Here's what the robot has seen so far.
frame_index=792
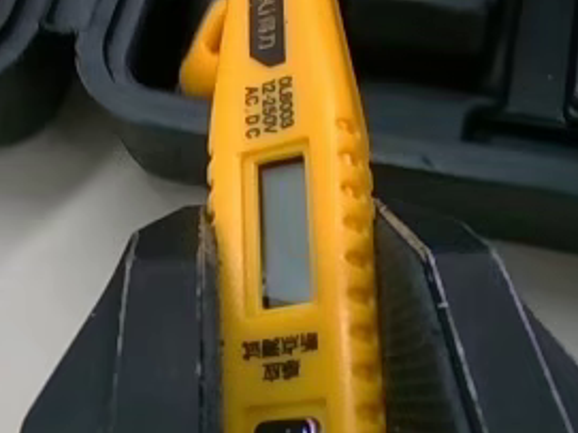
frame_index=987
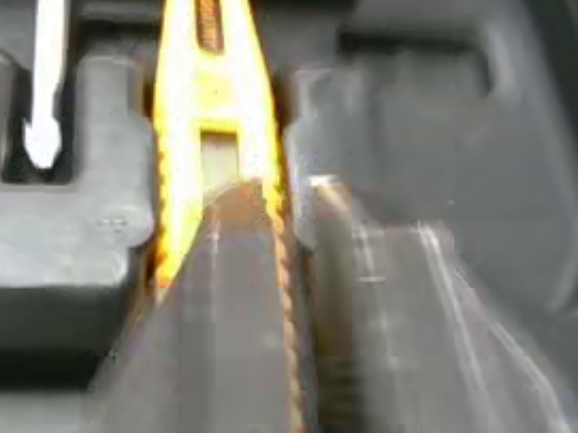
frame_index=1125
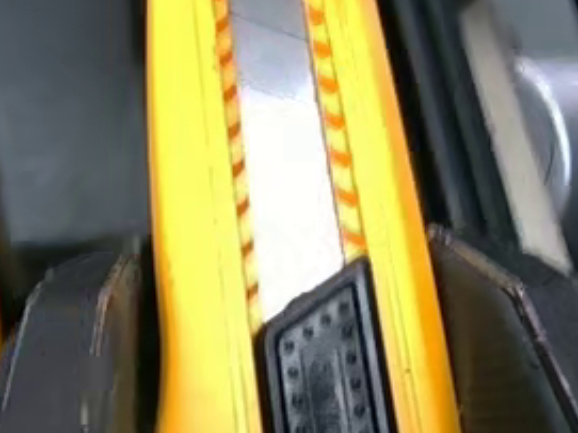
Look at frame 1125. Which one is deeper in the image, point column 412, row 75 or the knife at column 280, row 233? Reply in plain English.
Point column 412, row 75 sits farther back.
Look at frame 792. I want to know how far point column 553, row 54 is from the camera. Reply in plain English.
That's 16.2 cm.
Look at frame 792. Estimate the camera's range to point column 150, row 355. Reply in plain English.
6.6 cm, roughly.
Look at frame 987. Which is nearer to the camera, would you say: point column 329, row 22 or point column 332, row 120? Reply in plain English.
I'd say point column 332, row 120.
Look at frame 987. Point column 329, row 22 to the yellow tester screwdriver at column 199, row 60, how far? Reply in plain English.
roughly 3.7 cm
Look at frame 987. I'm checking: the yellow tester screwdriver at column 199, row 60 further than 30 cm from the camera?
No.
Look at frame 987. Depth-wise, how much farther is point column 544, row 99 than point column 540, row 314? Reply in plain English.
Depth difference is 3.0 cm.
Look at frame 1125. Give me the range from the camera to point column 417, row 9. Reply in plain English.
13.8 cm or so.
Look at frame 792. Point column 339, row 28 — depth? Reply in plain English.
Roughly 10.6 cm.
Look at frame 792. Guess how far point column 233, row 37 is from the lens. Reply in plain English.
Point column 233, row 37 sits about 10.7 cm away.
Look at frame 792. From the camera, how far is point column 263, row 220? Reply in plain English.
Depth: 9.2 cm.
